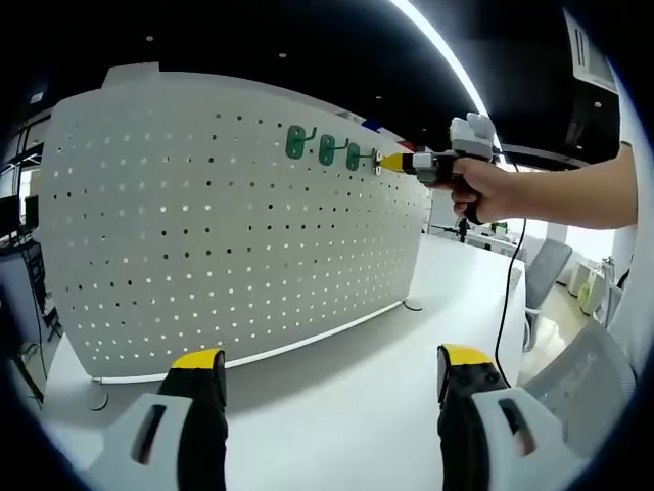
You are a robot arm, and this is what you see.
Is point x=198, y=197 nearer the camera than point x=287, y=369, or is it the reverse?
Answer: point x=198, y=197
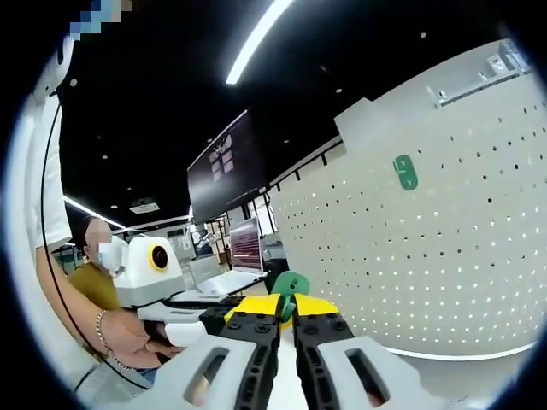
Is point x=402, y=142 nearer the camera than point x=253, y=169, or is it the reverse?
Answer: point x=402, y=142
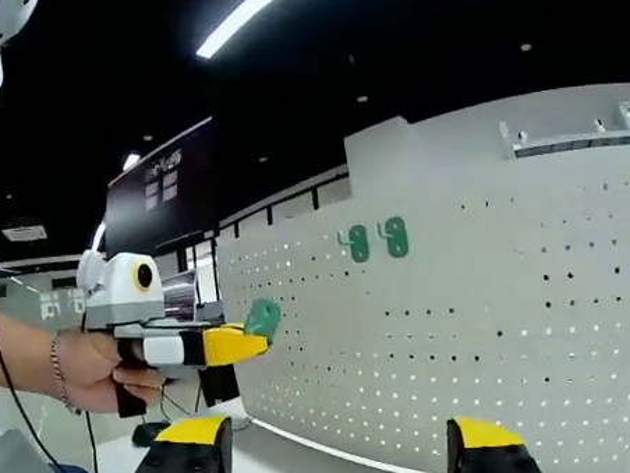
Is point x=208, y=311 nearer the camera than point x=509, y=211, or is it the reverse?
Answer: point x=509, y=211
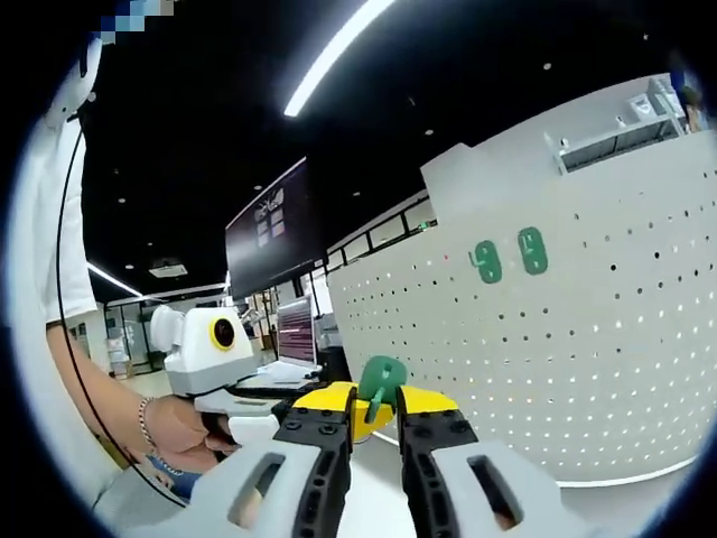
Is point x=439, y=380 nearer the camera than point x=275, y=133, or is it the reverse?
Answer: point x=439, y=380
